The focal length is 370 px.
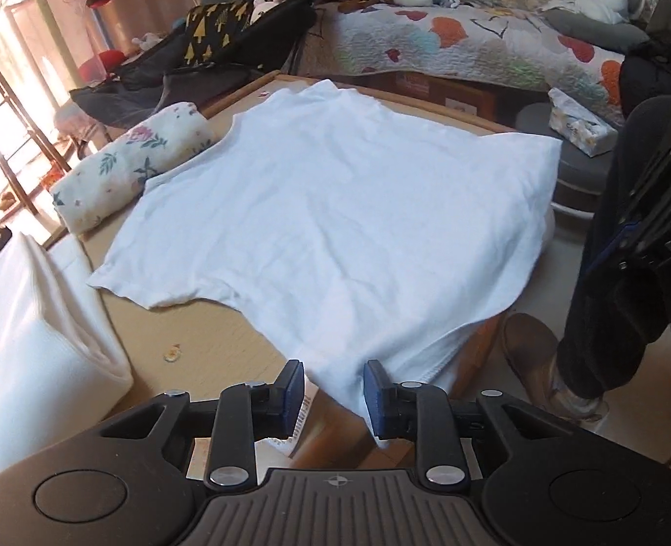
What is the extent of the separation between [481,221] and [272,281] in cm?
14.2

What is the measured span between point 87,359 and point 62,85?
2.24 m

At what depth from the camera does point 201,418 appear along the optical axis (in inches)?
3.60

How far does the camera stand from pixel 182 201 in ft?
1.00

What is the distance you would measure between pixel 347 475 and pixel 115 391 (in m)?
0.17

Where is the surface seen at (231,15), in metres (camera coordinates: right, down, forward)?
(-0.311, -0.766, 0.863)

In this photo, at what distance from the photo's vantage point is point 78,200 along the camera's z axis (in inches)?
11.45

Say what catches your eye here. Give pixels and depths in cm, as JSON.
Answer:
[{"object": "folded white cloth", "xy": [36, 349], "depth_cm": 14.8}, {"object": "wooden table", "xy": [217, 335], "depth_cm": 21.7}, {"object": "rolled floral cloth", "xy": [134, 163], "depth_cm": 31.0}, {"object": "white T-shirt", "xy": [324, 207], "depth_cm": 26.7}]

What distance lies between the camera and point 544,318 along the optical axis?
0.65 m

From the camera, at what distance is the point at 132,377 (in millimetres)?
207

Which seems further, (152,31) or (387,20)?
(152,31)

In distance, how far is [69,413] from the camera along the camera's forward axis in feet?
0.49

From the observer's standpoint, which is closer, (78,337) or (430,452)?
(430,452)

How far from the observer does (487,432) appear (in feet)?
0.26

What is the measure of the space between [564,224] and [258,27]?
2.700 ft

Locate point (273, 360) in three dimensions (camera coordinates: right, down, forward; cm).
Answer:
(-3.5, 4.9, 19.9)

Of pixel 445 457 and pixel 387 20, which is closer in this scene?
pixel 445 457

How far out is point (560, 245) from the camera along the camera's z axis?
75.8cm
